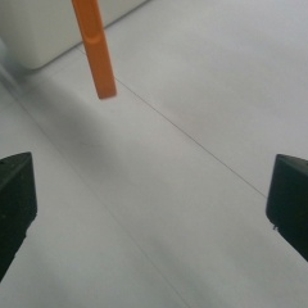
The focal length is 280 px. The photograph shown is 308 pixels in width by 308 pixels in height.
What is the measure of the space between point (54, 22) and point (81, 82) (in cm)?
6.8

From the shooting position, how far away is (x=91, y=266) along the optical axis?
197 mm

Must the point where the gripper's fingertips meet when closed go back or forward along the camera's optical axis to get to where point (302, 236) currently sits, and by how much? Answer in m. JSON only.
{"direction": "back", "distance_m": 0.027}

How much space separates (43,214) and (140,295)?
3.91 inches

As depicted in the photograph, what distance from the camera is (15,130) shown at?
267 millimetres

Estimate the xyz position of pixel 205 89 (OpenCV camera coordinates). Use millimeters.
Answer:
(48, -61, 269)

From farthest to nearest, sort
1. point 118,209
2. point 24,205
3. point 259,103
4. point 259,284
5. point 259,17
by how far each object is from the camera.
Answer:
point 259,17, point 259,103, point 118,209, point 259,284, point 24,205

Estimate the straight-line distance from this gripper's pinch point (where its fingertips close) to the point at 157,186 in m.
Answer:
0.113

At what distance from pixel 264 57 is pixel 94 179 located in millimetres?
201

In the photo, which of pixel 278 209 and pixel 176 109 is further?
pixel 176 109

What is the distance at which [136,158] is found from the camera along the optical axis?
238 mm

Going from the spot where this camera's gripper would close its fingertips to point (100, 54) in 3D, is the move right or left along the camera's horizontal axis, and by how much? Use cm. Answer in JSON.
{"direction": "left", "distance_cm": 2.4}

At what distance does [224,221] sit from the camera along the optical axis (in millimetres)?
205

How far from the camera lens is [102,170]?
236 millimetres

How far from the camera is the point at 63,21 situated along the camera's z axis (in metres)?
0.286

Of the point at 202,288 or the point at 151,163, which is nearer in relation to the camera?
the point at 202,288

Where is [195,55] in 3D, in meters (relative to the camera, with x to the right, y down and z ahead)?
(0.042, -0.101, 0.292)

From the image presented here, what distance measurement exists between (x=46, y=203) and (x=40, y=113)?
3.96 inches

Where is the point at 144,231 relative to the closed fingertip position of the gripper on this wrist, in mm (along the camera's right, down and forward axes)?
(-5, 51, 94)

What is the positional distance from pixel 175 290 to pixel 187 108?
152mm

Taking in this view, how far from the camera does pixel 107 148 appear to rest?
24.6 centimetres

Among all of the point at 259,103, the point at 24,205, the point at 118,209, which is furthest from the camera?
the point at 259,103

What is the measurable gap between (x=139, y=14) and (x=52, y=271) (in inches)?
11.66

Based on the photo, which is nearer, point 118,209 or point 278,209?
point 278,209

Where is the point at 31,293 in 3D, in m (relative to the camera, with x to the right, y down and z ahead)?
(-0.088, 0.100, 0.191)

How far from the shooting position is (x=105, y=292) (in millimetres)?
188

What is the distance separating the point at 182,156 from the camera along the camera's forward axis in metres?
0.235
